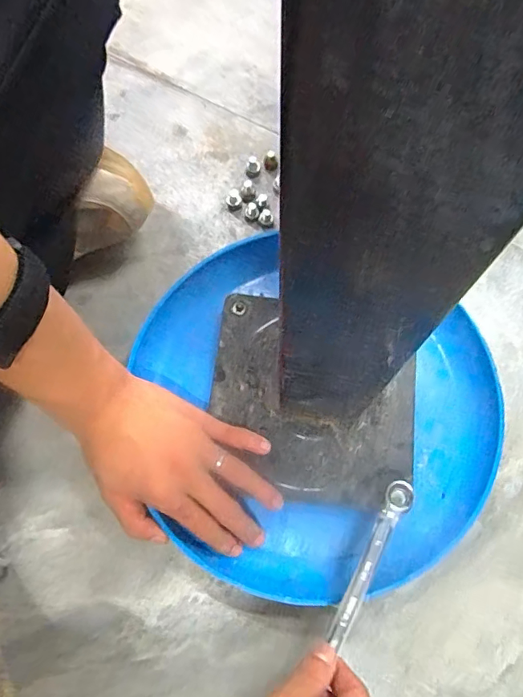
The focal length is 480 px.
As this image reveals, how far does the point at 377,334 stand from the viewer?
0.607ft

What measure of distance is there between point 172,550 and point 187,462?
0.08 meters

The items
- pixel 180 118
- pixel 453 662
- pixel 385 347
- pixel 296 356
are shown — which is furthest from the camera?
pixel 180 118

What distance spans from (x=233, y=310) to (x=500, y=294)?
0.25 m

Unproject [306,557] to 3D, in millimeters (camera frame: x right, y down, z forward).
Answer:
(34, 157, 355)

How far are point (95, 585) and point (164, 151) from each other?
1.307 ft

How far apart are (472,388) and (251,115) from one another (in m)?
0.35

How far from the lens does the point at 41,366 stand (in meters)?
0.28

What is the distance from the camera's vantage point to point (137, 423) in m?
0.34

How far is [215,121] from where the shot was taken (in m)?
0.50

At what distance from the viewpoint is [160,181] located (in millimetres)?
476

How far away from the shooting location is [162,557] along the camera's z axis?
1.199 feet

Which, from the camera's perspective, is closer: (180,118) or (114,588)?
(114,588)

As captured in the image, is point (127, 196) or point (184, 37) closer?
point (127, 196)

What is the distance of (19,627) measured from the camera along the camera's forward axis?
35.1 cm

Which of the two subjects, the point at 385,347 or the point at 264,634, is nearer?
the point at 385,347

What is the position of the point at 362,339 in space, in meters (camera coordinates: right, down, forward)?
(0.041, -0.004, 0.193)

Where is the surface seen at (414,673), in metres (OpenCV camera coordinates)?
(0.112, 0.237, 0.340)

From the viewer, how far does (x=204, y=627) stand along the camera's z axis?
1.150ft

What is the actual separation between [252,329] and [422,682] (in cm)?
29.2

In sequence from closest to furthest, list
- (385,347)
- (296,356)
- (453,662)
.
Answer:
(385,347), (296,356), (453,662)

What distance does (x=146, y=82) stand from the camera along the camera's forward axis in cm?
51.9

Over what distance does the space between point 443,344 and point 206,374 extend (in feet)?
0.67
